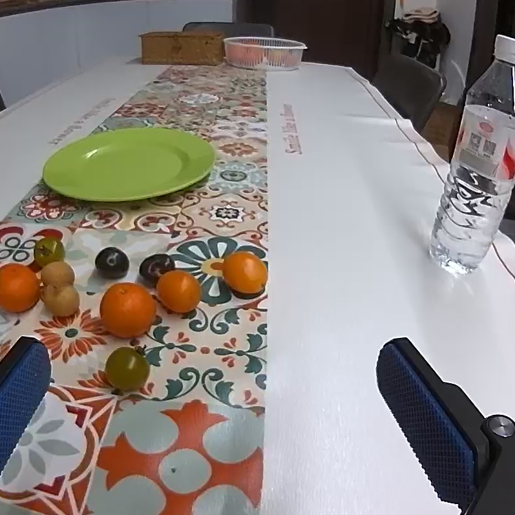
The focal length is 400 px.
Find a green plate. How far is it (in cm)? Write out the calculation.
Position in the image: (127, 165)
Edges: (43, 172), (214, 157)
Size in pixels = sqrt((214 - 43)**2 + (172 - 157)**2) = 172 px
Physical size ~ 21.5 cm
Depth = focal length * physical size / size in pixels = 400 * 21.5 / 172 = 50.0 cm
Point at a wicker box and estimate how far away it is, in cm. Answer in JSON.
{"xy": [159, 48], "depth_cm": 116.2}
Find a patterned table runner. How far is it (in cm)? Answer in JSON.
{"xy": [123, 506], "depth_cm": 16.6}
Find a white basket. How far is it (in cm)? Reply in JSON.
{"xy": [256, 54], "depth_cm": 111.7}
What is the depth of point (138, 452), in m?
0.20
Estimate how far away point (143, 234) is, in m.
0.38
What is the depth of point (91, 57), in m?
2.08
